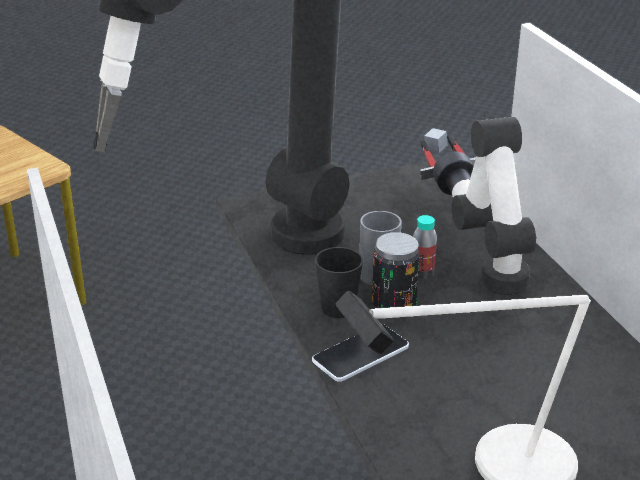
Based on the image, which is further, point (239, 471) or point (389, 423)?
point (239, 471)

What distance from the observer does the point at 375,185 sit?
2214 millimetres

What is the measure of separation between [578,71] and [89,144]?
2502 mm

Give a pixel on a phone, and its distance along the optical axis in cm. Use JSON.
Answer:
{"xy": [355, 356], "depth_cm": 171.1}

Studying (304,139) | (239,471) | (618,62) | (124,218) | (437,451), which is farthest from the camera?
(618,62)

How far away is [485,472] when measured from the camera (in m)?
1.479

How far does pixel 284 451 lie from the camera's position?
105.40 inches

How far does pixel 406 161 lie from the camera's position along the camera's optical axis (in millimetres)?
4021

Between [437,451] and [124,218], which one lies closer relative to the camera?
[437,451]

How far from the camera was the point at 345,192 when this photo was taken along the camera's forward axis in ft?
6.499

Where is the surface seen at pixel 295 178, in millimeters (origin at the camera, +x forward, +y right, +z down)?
(1932, -45, -112)

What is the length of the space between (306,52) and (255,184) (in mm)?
2059

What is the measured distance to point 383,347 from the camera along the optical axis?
1.218m

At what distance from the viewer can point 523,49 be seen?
223.9 cm

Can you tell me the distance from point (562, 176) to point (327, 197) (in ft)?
1.784

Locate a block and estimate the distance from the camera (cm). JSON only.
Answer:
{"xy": [436, 140], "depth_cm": 214.5}

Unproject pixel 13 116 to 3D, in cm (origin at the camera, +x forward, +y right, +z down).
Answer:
(434.7, -125.5, -50.6)

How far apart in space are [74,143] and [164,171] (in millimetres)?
443

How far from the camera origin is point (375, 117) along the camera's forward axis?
4.351m
